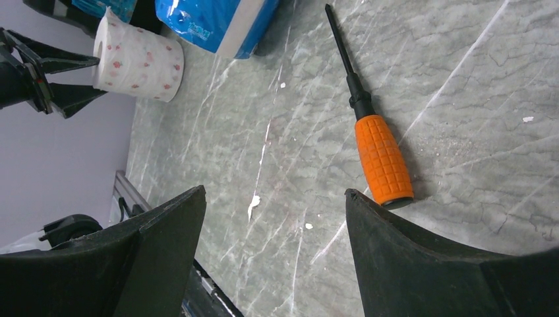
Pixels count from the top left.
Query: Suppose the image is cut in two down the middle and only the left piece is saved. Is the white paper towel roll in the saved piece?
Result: yes
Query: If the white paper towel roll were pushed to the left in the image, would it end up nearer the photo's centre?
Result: no
